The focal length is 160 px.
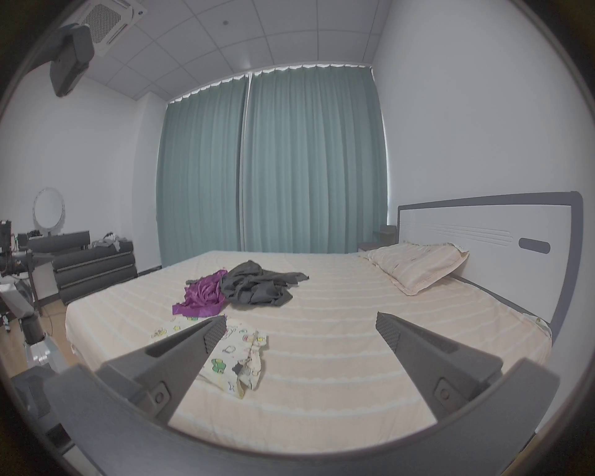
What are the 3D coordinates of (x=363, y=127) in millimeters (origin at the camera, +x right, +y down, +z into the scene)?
(795, -1325, 1596)

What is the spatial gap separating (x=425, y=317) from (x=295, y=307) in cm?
48.1

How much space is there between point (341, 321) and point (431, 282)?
521mm

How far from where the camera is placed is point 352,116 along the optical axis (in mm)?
1593

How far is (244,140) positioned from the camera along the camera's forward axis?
1.752m

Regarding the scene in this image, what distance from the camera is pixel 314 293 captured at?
70.2cm

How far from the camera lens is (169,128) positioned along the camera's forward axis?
1847 mm

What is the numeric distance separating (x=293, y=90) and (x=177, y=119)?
6.156 ft

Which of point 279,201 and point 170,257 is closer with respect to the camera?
point 279,201

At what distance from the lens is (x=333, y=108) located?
1.598m

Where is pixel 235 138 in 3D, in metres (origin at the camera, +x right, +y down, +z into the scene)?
(-0.798, -1.281, 1.777)

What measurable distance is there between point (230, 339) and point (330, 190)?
1694mm

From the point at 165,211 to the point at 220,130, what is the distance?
146.4 cm

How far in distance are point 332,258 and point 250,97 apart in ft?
7.514

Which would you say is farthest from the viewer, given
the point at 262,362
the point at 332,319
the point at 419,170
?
the point at 419,170

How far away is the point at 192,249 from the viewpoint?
2040 millimetres

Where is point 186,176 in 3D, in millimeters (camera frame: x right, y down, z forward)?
(-1580, -882, 1922)

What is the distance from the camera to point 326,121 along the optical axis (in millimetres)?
1635

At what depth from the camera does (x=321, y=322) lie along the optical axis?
0.491m

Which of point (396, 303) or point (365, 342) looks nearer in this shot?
point (365, 342)

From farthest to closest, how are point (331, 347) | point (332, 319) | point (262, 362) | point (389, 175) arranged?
point (389, 175), point (332, 319), point (331, 347), point (262, 362)

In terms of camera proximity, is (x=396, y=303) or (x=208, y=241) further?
(x=208, y=241)

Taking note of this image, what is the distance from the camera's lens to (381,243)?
169.8 cm
